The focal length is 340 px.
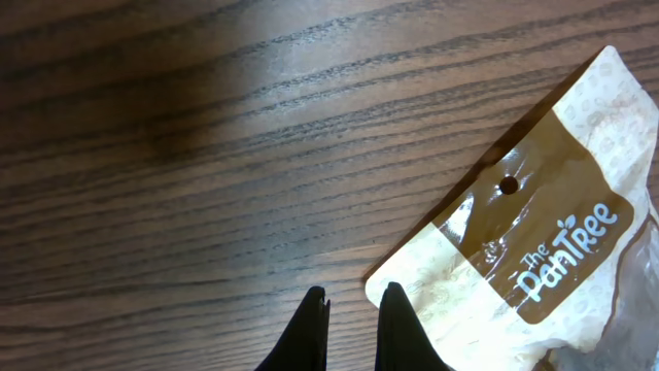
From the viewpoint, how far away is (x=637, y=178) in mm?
157

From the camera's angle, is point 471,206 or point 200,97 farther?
point 471,206

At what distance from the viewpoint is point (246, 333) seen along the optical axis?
14.5cm

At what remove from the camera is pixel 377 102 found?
0.411 ft

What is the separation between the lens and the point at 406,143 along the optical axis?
0.440ft

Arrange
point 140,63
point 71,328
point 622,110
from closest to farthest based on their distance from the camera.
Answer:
point 140,63
point 71,328
point 622,110

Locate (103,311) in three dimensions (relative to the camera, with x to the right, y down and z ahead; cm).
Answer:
(-8.6, 4.7, 12.5)

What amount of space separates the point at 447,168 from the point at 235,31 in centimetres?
9.8

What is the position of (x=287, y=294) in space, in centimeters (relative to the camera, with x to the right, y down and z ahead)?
(-1.9, 4.6, 14.4)

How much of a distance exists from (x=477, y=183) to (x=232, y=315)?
0.119m

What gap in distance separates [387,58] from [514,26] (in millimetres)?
54

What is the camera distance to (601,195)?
150 mm

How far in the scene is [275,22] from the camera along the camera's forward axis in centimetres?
10.7

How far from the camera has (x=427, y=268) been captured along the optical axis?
0.488 ft

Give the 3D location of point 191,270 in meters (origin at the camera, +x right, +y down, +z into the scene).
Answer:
(-0.054, 0.032, 0.128)

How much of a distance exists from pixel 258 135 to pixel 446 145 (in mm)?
77

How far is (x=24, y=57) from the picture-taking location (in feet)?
0.306

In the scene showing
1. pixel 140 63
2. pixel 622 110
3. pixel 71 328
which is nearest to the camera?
pixel 140 63

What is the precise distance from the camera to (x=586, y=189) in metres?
0.149

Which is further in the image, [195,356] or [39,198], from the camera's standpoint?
[195,356]

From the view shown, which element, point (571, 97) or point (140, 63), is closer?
point (140, 63)

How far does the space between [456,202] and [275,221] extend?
78 millimetres

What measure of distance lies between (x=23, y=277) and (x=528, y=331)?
209 millimetres
